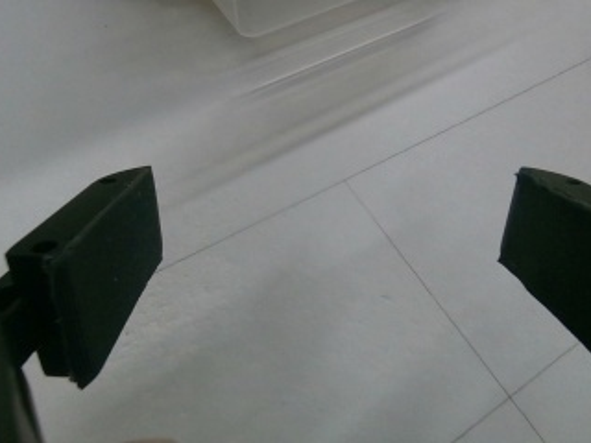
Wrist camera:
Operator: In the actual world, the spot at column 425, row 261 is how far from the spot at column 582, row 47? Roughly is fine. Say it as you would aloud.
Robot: sixteen centimetres
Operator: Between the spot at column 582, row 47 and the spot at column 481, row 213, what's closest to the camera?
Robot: the spot at column 481, row 213
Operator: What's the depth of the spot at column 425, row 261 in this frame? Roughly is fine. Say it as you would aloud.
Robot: fourteen centimetres
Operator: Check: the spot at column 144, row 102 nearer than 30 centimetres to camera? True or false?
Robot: true
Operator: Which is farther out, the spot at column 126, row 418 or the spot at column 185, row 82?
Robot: the spot at column 185, row 82
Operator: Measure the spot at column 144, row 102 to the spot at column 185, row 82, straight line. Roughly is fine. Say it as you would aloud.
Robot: two centimetres
